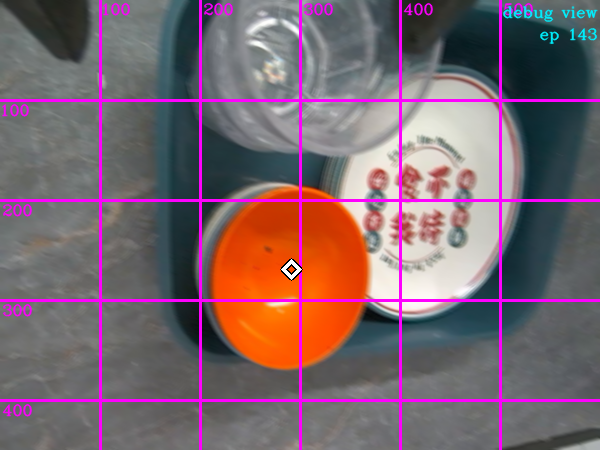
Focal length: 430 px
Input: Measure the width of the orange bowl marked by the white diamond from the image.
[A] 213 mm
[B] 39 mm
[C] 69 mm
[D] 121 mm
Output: [D]
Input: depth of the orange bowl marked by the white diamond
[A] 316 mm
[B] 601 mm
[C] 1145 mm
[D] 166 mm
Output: [A]
